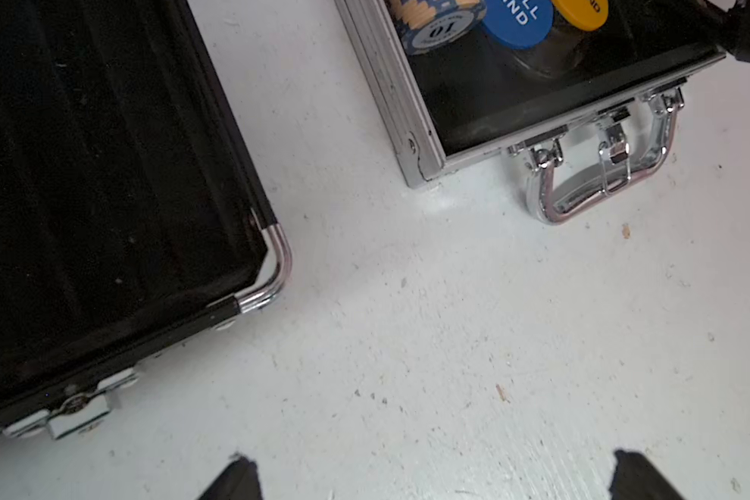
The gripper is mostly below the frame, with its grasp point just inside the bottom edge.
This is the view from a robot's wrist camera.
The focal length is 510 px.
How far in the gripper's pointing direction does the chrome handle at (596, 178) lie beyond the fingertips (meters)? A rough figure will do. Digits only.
0.16
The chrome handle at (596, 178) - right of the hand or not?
Yep
